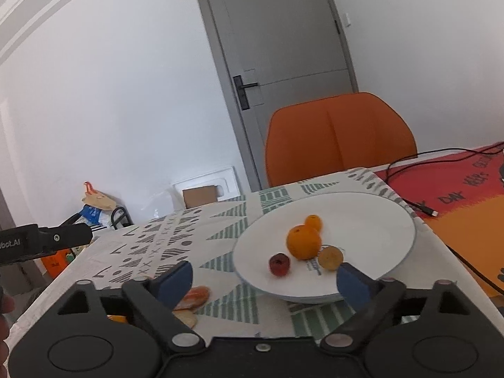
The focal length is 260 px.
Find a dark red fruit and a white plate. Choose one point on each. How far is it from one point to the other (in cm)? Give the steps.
Dark red fruit: at (279, 264), depth ≈ 27.4 cm
White plate: at (371, 216), depth ≈ 30.9 cm
Gap across the image ≈ 12.8 cm
Depth gap = 30.9 - 27.4 = 3.5 cm
Total distance = √(gap across the image² + depth gap²) = √(12.8² + 3.5²) = 13.3 cm
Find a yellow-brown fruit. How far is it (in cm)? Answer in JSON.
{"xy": [330, 257], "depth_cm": 26.0}
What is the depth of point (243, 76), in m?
1.541
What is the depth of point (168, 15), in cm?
136.4
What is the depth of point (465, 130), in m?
0.683
